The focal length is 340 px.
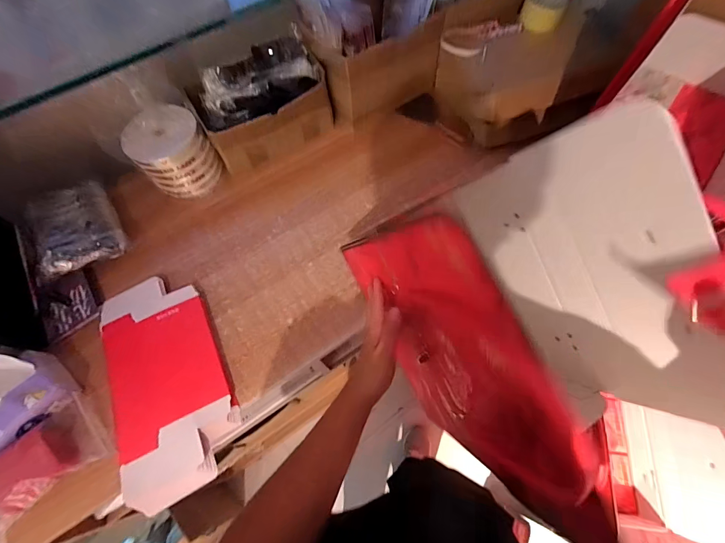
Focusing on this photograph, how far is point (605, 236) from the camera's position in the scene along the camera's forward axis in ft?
1.188

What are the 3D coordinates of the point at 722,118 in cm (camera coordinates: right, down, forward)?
(63.2, -27.0, 59.0)

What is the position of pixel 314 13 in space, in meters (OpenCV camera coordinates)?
(-0.087, -0.461, 0.599)

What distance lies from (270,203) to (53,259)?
0.377 meters

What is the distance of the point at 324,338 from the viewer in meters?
0.576

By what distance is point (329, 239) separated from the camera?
660mm

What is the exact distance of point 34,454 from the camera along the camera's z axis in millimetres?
491

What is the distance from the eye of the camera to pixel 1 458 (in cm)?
47.0

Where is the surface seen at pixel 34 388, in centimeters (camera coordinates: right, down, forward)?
(-48.1, 17.1, 49.2)

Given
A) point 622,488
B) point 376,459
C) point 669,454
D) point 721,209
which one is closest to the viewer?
point 721,209

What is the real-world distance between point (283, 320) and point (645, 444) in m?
0.810

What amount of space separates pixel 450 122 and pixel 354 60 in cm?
25.8

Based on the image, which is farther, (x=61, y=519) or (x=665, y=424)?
(x=665, y=424)

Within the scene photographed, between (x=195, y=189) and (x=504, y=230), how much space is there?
605mm

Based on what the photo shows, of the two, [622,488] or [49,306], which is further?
[622,488]

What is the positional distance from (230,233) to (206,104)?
249 mm

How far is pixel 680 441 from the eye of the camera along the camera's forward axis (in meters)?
0.640

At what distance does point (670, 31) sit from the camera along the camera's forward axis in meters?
0.602

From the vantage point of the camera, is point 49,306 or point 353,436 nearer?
point 353,436

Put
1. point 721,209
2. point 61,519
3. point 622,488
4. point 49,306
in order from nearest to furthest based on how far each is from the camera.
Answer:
point 721,209 → point 61,519 → point 49,306 → point 622,488

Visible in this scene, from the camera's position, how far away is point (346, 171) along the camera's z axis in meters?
0.725

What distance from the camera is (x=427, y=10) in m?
0.669

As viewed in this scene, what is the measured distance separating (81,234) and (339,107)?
559 millimetres
